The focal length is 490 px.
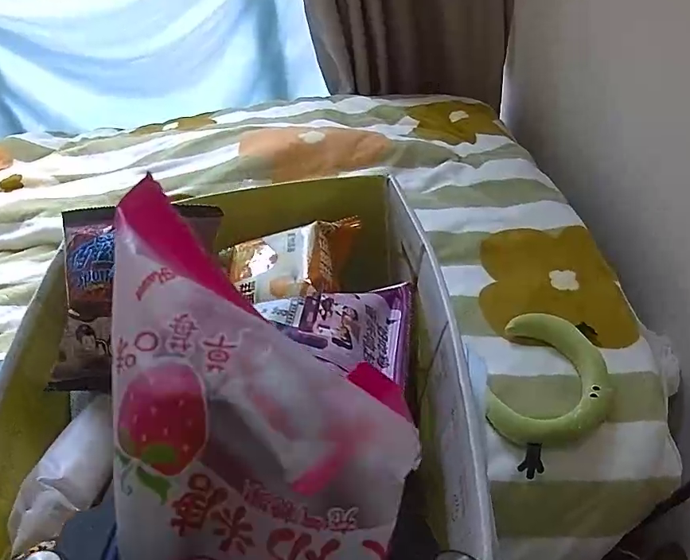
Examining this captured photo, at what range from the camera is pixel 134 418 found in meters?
0.078

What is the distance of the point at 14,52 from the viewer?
1.206 meters

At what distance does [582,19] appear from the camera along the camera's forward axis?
0.874 m

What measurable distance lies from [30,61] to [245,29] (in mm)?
700

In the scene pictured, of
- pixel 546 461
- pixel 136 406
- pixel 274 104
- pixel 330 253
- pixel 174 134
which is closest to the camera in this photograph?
pixel 136 406

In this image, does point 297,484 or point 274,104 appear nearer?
point 297,484

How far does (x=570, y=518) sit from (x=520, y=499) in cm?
7.9

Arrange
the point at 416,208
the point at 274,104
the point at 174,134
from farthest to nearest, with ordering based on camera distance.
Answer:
the point at 274,104, the point at 174,134, the point at 416,208

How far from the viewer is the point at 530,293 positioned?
69.7 centimetres

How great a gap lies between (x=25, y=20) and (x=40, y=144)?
0.456 m

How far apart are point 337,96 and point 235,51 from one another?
38.5 centimetres

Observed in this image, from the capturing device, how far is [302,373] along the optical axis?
0.086 m

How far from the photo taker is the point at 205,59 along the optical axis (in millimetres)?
1389

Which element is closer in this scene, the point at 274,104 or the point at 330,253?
the point at 330,253

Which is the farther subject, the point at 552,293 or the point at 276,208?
the point at 552,293

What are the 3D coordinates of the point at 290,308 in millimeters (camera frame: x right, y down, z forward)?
(-24, 12, 217)

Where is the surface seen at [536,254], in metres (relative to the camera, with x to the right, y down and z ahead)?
(0.312, -0.048, 0.757)

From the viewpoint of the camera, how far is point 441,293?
264mm

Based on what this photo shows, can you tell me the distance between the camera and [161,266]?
8.5 centimetres

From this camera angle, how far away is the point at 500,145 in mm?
992

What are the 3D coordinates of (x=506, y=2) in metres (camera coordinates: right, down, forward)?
(0.492, -0.783, 1.180)

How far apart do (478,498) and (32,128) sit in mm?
1733
